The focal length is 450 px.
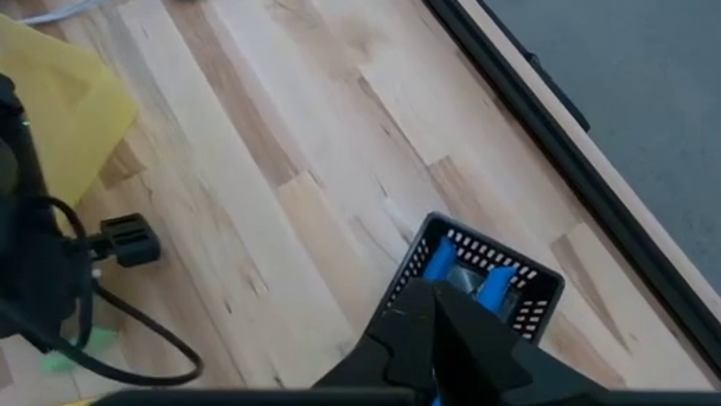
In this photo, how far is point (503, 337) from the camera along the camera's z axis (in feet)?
0.236

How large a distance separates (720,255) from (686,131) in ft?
1.209

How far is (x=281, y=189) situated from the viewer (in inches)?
16.40

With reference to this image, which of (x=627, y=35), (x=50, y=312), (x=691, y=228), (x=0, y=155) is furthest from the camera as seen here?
(x=627, y=35)

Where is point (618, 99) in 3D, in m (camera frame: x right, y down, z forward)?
(0.773, -0.311, 1.311)

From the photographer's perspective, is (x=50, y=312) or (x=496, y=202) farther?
(x=496, y=202)

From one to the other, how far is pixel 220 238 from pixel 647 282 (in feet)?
1.214

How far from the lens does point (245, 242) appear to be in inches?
15.94

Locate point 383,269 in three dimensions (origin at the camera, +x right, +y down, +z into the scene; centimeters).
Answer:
(2.0, 5.7, 38.6)

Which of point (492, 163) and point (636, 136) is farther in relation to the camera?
point (636, 136)

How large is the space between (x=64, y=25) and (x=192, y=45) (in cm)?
14.2

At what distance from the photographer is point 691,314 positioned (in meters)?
0.343

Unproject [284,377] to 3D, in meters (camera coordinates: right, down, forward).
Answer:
(-0.062, 0.143, 0.368)

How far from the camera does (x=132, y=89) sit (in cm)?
46.3

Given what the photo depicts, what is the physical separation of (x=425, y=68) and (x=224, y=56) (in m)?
0.200

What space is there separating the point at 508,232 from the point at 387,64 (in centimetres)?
20.0

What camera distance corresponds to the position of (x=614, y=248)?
372 millimetres

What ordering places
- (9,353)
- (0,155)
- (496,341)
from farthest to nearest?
1. (9,353)
2. (0,155)
3. (496,341)

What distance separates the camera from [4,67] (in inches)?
18.96

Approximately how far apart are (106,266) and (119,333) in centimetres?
6.1

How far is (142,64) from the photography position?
47.0 cm

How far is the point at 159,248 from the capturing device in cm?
37.6

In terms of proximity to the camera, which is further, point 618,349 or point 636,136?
point 636,136
